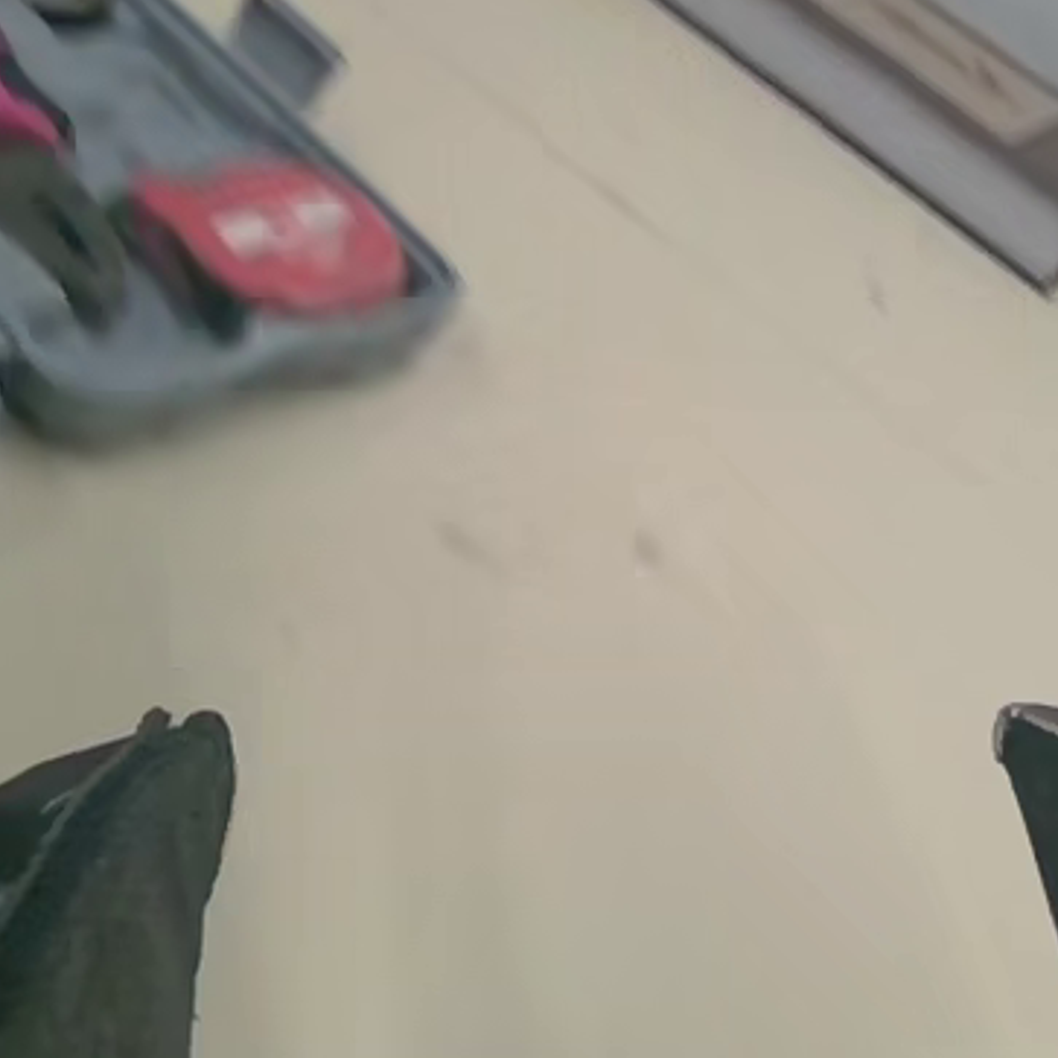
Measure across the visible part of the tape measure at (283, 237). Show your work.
Real span ≈ 6.1 cm
Endpoints: (141, 237), (397, 237)
Span in pixels = 397 − 141 = 256 px
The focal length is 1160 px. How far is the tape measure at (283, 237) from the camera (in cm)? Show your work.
Distance = focal length × real span ÷ span in pixels = 1160 × 6.1 ÷ 256 = 27.6 cm
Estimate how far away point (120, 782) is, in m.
0.076
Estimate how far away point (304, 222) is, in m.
0.279
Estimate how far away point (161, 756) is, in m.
0.084
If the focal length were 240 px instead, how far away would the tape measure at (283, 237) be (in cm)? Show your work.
Distance = focal length × real span ÷ span in pixels = 240 × 6.1 ÷ 256 = 5.7 cm
